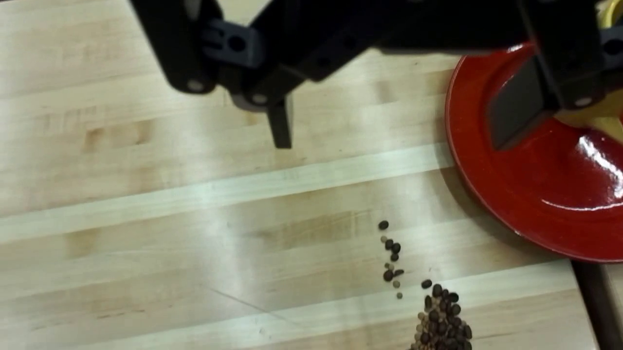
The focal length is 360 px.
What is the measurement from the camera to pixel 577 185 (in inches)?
11.07

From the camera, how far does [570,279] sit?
0.886 ft

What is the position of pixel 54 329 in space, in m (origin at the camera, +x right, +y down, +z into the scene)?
(-0.189, 0.112, 0.261)

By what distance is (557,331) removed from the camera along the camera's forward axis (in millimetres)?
261

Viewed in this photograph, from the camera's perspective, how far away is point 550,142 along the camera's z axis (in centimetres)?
29.0

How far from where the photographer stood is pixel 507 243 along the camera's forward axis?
0.276m

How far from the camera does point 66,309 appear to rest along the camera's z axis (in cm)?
26.4

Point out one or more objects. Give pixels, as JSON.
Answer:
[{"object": "cup", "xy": [595, 111]}]

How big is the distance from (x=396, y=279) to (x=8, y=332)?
28.7 cm

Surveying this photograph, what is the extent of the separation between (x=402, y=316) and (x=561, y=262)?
13.0cm

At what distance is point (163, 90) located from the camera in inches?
12.26

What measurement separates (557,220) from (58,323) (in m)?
0.378

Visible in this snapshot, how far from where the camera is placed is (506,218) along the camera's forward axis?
10.48 inches

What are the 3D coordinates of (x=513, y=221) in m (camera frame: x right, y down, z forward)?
(0.149, 0.033, 0.266)
